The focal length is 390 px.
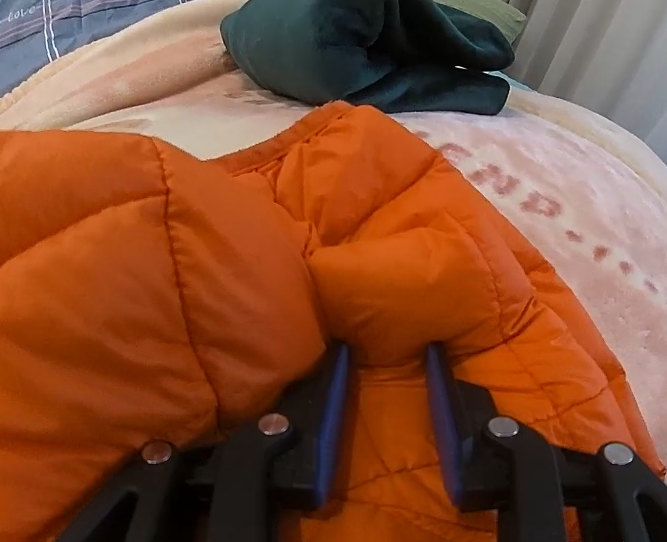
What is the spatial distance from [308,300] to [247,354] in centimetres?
2.3

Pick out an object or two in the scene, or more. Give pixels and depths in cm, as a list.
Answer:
- dark green folded garment [365,37]: 25.5 cm
- pink fleece blanket [623,234]: 21.2 cm
- orange puffer jacket [90,260]: 6.7 cm

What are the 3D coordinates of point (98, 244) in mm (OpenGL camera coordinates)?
(-48, 5, -69)

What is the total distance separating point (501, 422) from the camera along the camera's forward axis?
7.1 cm

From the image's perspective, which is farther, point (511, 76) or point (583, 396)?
point (511, 76)

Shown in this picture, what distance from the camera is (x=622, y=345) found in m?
0.16

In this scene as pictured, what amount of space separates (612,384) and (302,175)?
127mm

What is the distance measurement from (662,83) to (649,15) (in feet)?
0.58

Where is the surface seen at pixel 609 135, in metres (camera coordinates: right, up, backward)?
(0.326, 0.163, -0.356)

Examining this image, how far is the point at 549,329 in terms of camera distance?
0.10 meters

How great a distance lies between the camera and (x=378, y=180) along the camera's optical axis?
0.12 m

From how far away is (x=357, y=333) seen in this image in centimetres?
10.6

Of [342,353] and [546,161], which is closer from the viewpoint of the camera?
[342,353]

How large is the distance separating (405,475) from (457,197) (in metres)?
0.08

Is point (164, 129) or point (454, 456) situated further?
point (164, 129)

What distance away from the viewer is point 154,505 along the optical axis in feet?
0.18

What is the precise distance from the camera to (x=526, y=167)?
0.793 feet

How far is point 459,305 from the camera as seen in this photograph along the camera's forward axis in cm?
10.1
